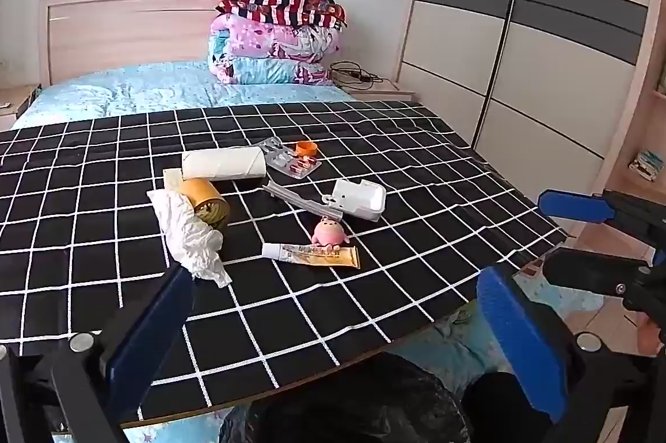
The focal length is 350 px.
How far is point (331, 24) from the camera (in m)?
1.722
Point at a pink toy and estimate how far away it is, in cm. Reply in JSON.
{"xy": [328, 232], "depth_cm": 33.4}
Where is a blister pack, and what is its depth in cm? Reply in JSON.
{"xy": [291, 160], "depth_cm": 47.9}
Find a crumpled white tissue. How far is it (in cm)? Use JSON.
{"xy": [193, 237], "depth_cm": 27.8}
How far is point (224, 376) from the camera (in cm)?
20.2
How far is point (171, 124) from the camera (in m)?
0.505
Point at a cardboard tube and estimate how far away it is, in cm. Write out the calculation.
Position in the image: (225, 164)
Opposite edges: (181, 166), (265, 161)
Span in the image = sqrt((265 - 181)^2 + (166 - 161)^2) = 84 px
True span: about 9.8 cm
Distance from the camera = focal length * true span / span in the image = 350 * 9.8 / 84 = 40.8 cm
